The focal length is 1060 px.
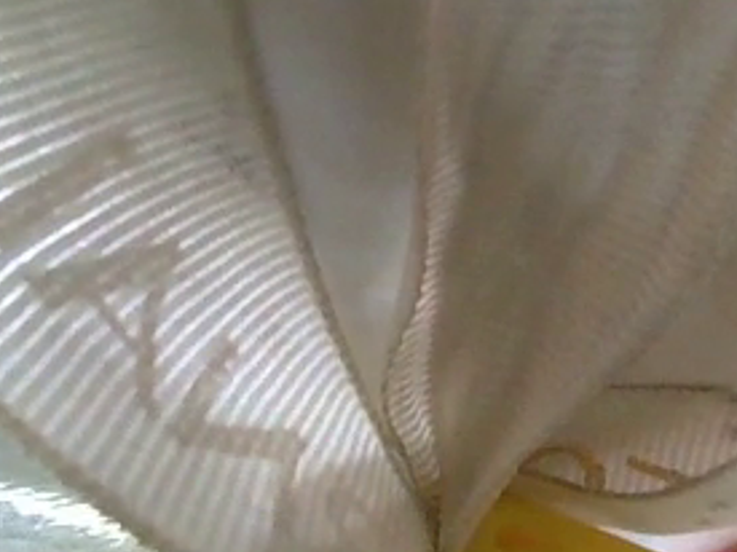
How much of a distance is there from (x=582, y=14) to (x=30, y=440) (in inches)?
1.68

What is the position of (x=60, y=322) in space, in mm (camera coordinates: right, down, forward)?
(-18, 3, 64)

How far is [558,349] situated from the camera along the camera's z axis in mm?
76

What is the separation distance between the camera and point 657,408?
0.289 ft

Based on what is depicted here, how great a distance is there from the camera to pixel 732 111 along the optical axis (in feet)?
0.218

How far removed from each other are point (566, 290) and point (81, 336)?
0.032 m

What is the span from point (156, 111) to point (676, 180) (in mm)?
34

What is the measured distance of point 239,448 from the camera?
0.071m

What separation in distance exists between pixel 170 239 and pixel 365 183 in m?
0.013

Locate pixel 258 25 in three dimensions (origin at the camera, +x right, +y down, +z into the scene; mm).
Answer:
(-6, -15, 60)

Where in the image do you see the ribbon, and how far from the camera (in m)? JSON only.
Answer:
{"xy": [135, 36], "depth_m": 0.058}

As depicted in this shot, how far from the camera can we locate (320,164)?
0.221 ft

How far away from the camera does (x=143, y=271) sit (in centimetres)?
6.5

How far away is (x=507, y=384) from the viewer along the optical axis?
7.8 centimetres

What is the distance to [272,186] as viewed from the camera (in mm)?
66
